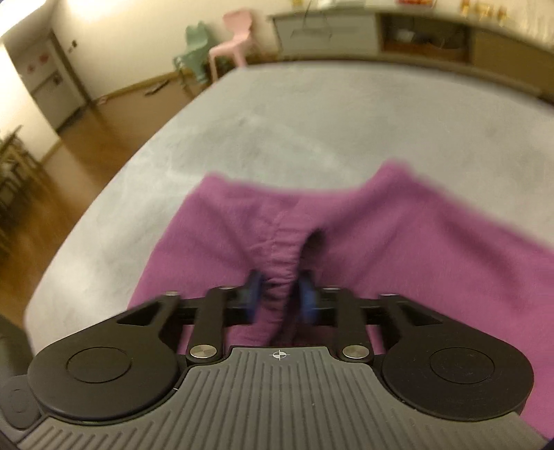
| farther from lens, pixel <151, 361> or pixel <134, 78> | pixel <134, 78> |
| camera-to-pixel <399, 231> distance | 14.2 cm |
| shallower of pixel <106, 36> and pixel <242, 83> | pixel <242, 83> |
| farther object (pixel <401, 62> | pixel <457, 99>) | pixel <401, 62> |
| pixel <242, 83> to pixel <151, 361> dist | 45.6 cm |
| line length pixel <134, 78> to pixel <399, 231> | 365.3 cm |
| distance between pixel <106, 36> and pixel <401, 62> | 336.2 cm |
